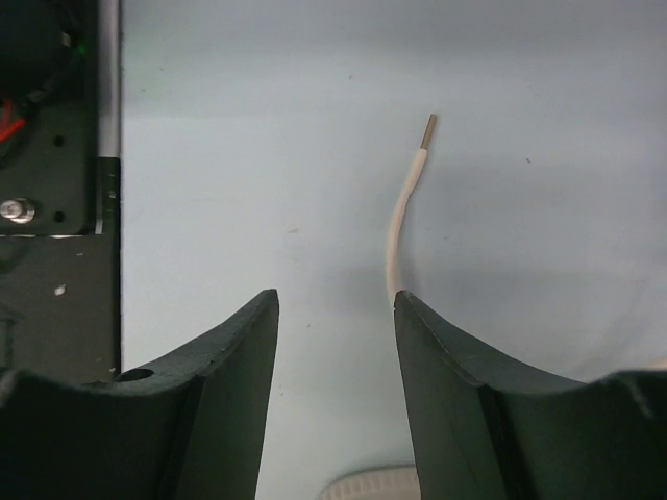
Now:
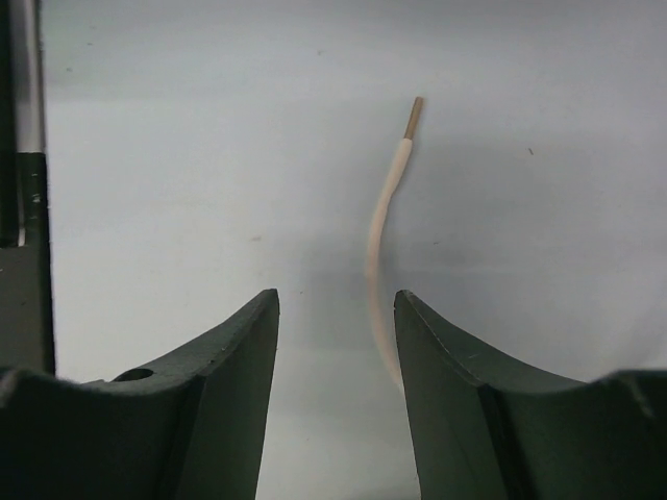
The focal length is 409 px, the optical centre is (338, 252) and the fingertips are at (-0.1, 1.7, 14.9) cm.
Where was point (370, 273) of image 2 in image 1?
[388, 268]
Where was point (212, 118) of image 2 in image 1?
[258, 131]
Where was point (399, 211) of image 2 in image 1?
[415, 213]
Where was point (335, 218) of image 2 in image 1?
[359, 218]
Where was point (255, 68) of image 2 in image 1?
[297, 89]
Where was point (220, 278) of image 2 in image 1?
[261, 265]
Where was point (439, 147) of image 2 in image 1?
[449, 156]
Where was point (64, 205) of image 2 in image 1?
[134, 201]
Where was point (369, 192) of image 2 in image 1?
[389, 195]
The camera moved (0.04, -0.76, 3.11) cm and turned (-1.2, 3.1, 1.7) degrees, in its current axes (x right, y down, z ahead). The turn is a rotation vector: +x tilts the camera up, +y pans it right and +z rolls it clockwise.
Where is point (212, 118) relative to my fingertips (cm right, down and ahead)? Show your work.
Match in image 1: (258, 131)
Lens distortion: small, but there's too little parallax to triangulate reliably
Depth ≈ 17.9 cm
Right of the camera = (x - centre x) · depth / focal length = (212 - 338) · 17.9 / 409 = -5.5 cm
Down from the camera = (y - centre y) · depth / focal length = (118 - 252) · 17.9 / 409 = -5.9 cm
Offset = (right, down, depth) - fingertips = (-5.5, -5.9, 17.9) - (-0.1, 1.7, 14.9) = (-5.4, -7.6, 3.0) cm
Is that point where the fingertips would close? no
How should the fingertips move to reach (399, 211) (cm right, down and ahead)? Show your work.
Match in image 1: (415, 213)
Lens distortion: small
With the camera's turn undone = (415, 213) rotated by (1.2, -3.1, -1.7) degrees = (391, 203)
Parallax in x = 391 - 399 = -8 px, too small to triangulate
Depth ≈ 17.8 cm
Right of the camera = (x - centre x) · depth / focal length = (399 - 338) · 17.8 / 409 = 2.7 cm
Down from the camera = (y - centre y) · depth / focal length = (211 - 252) · 17.8 / 409 = -1.8 cm
Offset = (right, down, depth) - fingertips = (2.7, -1.8, 17.8) - (-0.1, 1.7, 14.9) = (2.8, -3.5, 2.9) cm
Is that point where the fingertips would close? no
